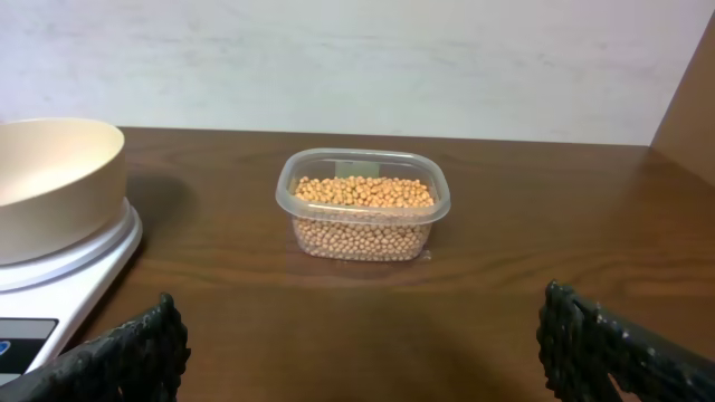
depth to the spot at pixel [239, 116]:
59 cm
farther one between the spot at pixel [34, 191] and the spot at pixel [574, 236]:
The spot at pixel [574, 236]
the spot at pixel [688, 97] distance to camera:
57 cm
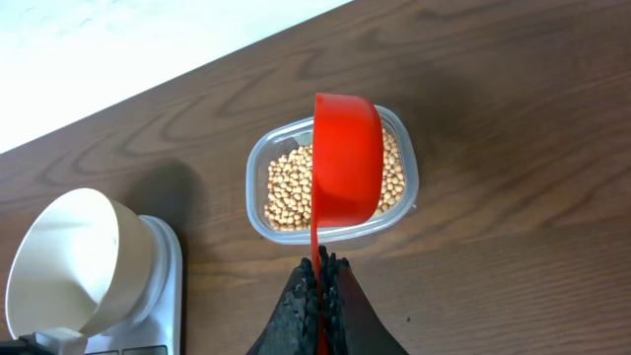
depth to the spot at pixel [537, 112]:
31 cm
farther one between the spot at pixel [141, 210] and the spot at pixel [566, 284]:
The spot at pixel [141, 210]
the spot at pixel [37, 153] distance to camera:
62 cm
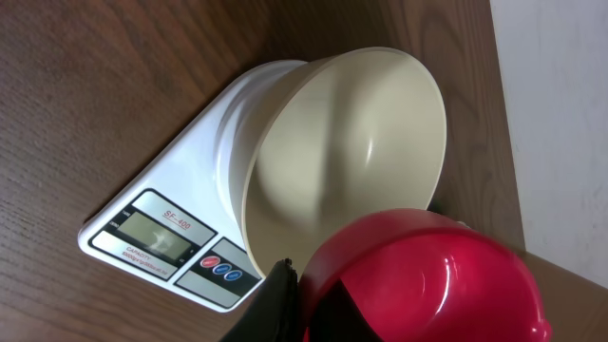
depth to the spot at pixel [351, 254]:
8 cm
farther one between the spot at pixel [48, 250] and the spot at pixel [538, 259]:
The spot at pixel [538, 259]
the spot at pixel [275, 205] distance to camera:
24 cm
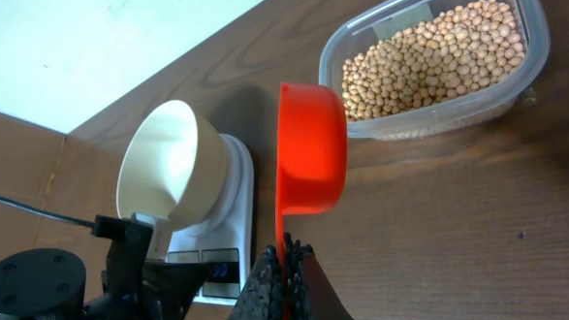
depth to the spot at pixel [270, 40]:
48 cm
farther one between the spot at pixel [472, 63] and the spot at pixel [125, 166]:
The spot at pixel [125, 166]
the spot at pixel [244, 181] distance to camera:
38 cm
